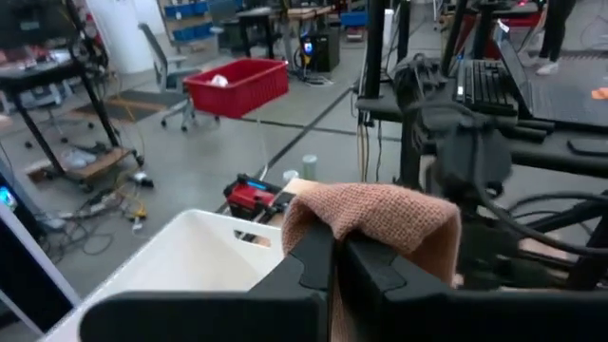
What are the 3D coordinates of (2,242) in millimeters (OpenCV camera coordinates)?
(-990, 224, 992)

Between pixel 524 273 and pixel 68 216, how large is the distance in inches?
107.21

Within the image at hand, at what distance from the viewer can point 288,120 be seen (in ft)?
11.29

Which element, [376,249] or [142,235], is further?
[142,235]

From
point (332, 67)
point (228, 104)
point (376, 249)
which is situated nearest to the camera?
point (376, 249)

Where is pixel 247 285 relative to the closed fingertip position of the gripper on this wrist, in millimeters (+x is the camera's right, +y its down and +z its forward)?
(-135, 216, 536)

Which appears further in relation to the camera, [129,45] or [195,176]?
[129,45]

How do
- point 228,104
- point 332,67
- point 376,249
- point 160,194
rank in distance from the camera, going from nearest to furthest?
point 376,249 < point 228,104 < point 160,194 < point 332,67

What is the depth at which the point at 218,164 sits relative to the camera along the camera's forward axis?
273.3cm

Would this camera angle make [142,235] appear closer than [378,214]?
No

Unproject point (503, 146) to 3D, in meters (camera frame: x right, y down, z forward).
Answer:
(0.194, -0.027, 0.301)

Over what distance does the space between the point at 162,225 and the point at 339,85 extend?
10.052 feet

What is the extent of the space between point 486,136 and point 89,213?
2.63 meters

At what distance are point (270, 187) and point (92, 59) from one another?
190.2cm

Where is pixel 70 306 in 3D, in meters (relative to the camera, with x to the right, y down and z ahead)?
(-0.925, 0.520, 1.193)

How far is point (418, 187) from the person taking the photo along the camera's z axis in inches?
26.40

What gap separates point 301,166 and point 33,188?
2291 mm

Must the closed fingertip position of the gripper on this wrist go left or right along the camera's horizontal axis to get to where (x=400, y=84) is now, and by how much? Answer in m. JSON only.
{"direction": "right", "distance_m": 0.170}

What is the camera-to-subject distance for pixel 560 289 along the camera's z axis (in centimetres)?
63.6

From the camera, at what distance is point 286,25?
458.9cm

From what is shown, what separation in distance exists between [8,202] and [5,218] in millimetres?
1314

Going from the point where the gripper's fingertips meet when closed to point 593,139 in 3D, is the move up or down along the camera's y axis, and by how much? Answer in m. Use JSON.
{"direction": "up", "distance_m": 0.113}

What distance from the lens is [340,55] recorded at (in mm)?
5488

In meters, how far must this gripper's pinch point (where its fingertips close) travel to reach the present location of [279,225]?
0.78

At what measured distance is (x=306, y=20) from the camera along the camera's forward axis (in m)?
4.78

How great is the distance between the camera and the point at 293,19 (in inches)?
175.68

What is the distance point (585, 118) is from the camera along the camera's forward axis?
879 mm
